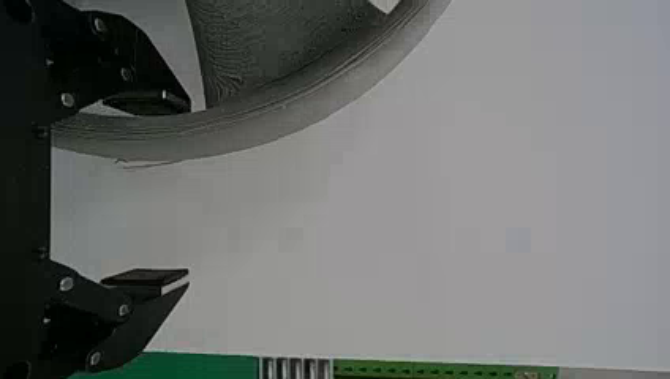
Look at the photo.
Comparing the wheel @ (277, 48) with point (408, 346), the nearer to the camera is the wheel @ (277, 48).
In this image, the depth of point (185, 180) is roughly 240 mm.
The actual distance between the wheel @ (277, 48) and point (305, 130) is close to 93 mm.
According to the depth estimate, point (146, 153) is 120 mm from the camera.
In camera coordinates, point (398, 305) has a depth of 245 mm.
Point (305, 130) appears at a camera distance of 233 mm.
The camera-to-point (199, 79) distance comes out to 232 mm.
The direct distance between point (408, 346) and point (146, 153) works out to 217 mm.
